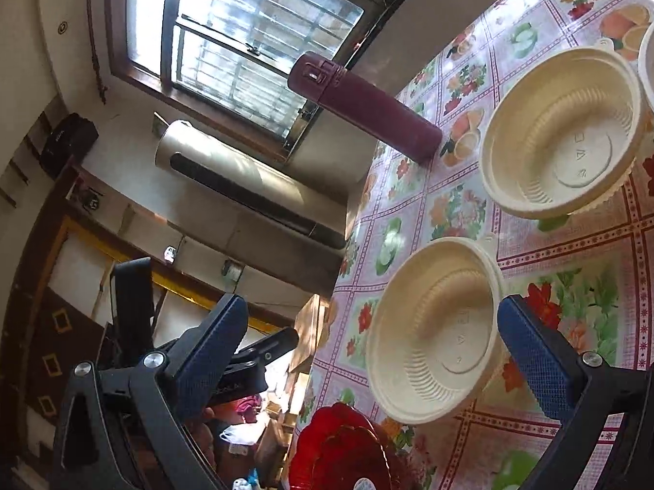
<question>Measure the width of the maroon flask from the image. Answer in cm.</question>
<answer>5.9cm.</answer>
<question>the depth at the maroon flask (cm)?</question>
<answer>34.7cm.</answer>
<question>Next, the distance between the maroon flask at (x=316, y=77) and the white bowl at (x=435, y=346). Answer in cm.</question>
<answer>33.2cm.</answer>
